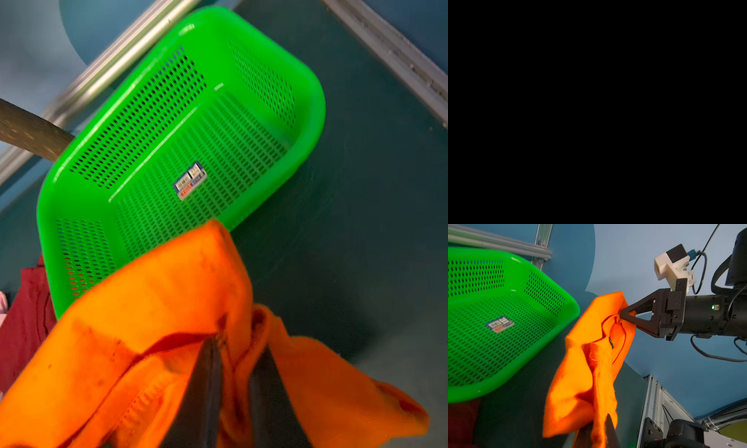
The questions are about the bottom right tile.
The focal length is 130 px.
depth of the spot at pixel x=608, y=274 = 471 millimeters.
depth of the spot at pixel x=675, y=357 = 465 millimeters.
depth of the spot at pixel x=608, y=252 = 445 millimeters.
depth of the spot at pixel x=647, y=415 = 388 millimeters.
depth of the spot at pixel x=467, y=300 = 307 millimeters.
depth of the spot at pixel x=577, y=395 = 91 millimeters.
